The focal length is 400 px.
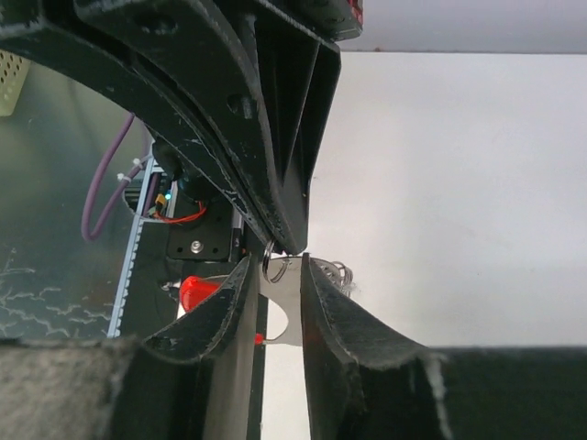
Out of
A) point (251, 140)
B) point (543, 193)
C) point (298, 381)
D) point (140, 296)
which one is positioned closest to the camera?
point (251, 140)

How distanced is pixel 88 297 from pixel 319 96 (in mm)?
379

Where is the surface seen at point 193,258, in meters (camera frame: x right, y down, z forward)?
(-0.112, 0.043, 0.436)

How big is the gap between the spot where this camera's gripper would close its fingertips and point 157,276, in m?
0.319

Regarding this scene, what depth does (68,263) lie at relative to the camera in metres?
0.438

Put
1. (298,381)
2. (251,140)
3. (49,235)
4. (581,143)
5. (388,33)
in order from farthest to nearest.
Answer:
1. (388,33)
2. (581,143)
3. (49,235)
4. (298,381)
5. (251,140)

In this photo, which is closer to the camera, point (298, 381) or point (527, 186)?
point (298, 381)

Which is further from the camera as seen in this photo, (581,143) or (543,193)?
(581,143)

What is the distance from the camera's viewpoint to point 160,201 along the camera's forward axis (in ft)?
1.530

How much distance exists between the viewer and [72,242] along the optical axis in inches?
17.73

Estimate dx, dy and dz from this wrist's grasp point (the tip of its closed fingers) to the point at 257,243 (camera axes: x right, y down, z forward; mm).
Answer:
(-37, 10, 313)

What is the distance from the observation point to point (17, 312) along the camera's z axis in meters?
0.411

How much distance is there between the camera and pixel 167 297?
420 millimetres

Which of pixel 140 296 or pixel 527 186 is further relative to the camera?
pixel 527 186

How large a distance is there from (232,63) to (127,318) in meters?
0.388

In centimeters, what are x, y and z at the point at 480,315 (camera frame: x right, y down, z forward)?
(19.5, 10.0, 41.7)

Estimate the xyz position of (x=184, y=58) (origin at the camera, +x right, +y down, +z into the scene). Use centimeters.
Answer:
(-2.3, -3.4, 8.2)

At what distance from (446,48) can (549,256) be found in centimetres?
39.4

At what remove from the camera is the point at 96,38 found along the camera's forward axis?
80mm

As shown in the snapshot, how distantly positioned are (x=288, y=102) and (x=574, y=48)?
0.736 meters

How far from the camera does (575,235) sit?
0.461m

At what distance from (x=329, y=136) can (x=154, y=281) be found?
0.939 ft

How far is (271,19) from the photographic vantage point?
101 mm

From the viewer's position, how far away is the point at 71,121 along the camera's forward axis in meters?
0.536

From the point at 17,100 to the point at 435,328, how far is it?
0.628 metres

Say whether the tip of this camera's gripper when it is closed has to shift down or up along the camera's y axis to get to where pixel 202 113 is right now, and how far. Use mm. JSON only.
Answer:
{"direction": "up", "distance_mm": 46}

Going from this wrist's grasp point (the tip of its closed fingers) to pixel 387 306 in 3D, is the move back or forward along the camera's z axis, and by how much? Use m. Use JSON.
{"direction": "forward", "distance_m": 0.273}
